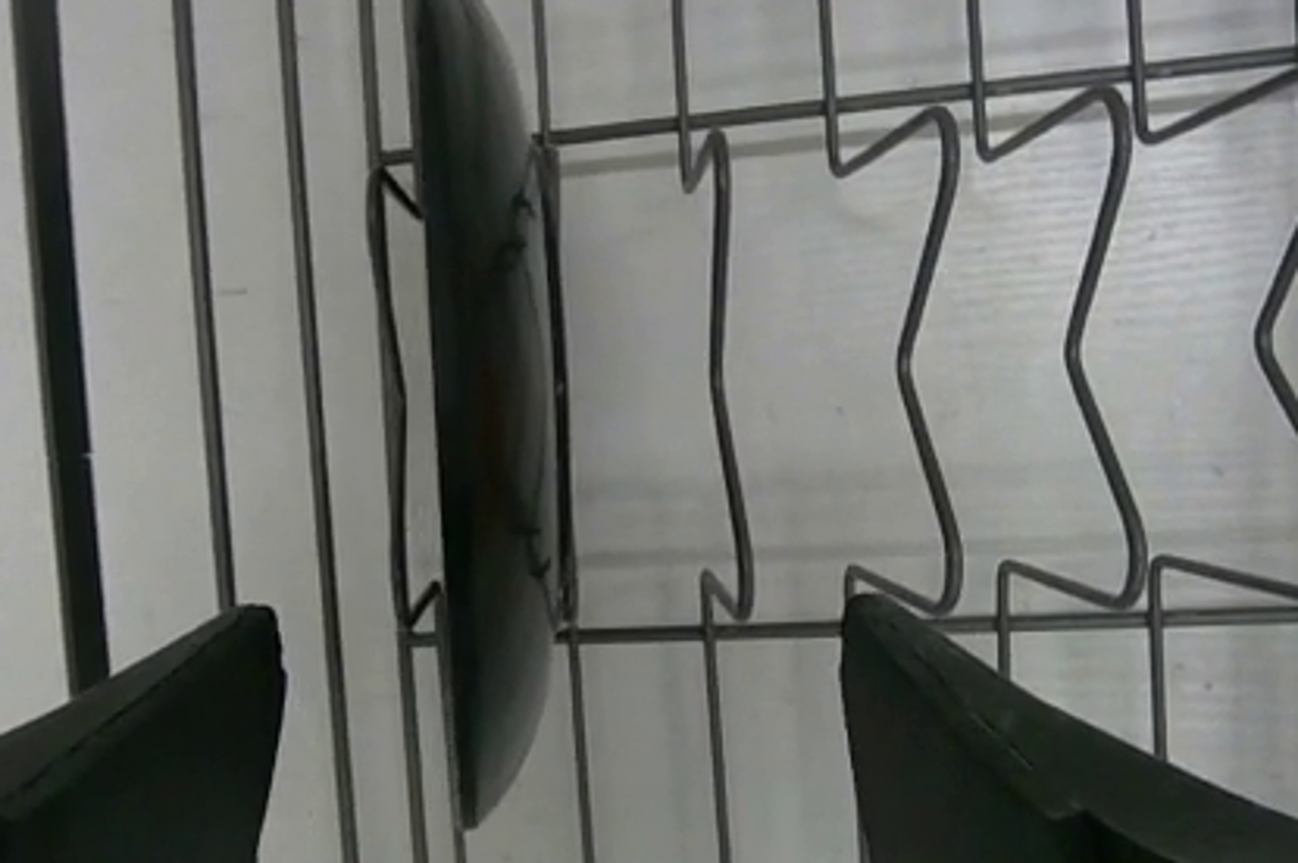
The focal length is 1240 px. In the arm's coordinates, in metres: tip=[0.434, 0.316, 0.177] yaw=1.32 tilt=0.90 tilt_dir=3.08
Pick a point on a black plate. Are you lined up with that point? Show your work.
Black plate: at (480, 426)
Where the gripper would land if it went straight down: (726, 548)
Offset right in the image ≈ -0.014 m
Offset up in the image ≈ 0.024 m
Image right, in the arm's axes = (cos(yaw), sin(yaw)) = (cos(1.32), sin(1.32)) = (0.248, 0.969)
Image up, in the arm's axes = (-sin(yaw), cos(yaw)) = (-0.969, 0.248)
Move = offset right · image right + offset up · image up = -0.014 · (0.248, 0.969) + 0.024 · (-0.969, 0.248) = (-0.027, -0.008) m
Goal = tip + move = (0.434, 0.316) + (-0.027, -0.008) = (0.407, 0.308) m
Distance to move = √((-0.027)² + (-0.008)²) = 0.028 m
Lined up (within 0.02 m)? 0.028 ≥ 0.02, so no
